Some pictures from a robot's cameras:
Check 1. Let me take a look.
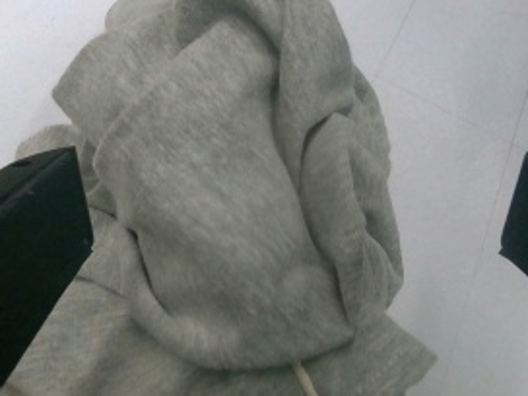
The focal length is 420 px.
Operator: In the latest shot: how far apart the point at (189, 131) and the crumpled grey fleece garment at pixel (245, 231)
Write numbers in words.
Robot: thirty millimetres
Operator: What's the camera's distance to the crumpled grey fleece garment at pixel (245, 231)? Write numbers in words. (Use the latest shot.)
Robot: one hundred three millimetres
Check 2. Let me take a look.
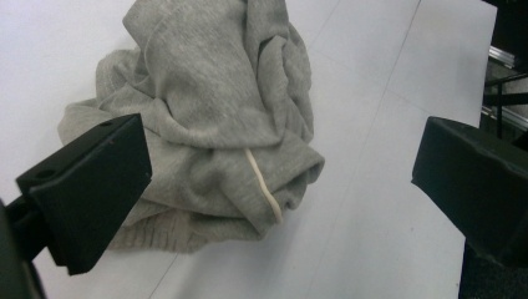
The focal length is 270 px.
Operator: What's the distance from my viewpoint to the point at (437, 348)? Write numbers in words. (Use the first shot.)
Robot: one hundred ninety-eight millimetres
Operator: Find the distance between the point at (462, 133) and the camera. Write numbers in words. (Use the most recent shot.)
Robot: seventy-four millimetres
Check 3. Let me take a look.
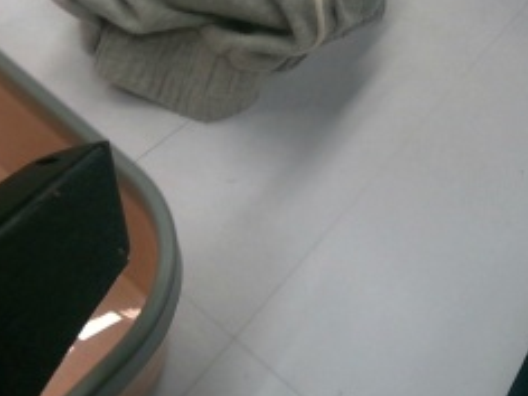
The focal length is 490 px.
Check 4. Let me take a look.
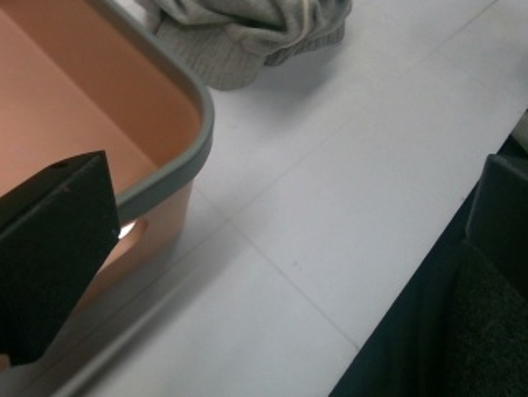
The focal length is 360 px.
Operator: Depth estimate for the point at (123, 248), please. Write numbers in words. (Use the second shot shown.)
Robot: one hundred seventy-nine millimetres
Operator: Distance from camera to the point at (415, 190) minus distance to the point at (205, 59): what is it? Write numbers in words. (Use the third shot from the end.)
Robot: one hundred eleven millimetres
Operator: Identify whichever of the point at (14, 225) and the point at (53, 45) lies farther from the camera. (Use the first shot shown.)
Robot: the point at (53, 45)
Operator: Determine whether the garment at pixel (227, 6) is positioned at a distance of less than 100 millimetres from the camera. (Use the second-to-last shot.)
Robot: no
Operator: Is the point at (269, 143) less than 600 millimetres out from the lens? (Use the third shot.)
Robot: yes
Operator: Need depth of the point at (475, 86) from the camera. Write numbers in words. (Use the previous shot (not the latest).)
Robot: two hundred ninety-one millimetres
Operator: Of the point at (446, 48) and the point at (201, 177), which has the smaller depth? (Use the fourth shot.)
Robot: the point at (201, 177)
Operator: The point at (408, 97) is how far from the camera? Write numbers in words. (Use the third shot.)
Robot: two hundred eighty-one millimetres
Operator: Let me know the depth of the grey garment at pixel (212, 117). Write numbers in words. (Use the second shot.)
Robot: one hundred twenty-four millimetres
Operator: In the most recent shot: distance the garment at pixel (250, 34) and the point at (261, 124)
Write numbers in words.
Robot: sixty-three millimetres
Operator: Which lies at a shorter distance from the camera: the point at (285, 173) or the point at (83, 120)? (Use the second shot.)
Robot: the point at (285, 173)
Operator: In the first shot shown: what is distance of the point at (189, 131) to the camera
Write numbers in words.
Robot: one hundred nine millimetres
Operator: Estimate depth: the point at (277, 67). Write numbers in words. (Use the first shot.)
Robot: one hundred twenty-six millimetres
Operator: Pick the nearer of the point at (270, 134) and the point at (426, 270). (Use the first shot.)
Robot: the point at (270, 134)
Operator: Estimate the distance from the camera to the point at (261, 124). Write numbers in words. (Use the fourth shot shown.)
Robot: two hundred seventy-one millimetres
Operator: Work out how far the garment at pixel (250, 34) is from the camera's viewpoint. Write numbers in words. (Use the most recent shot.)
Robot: two hundred thirty-nine millimetres
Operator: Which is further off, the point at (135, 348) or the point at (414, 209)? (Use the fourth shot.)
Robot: the point at (414, 209)
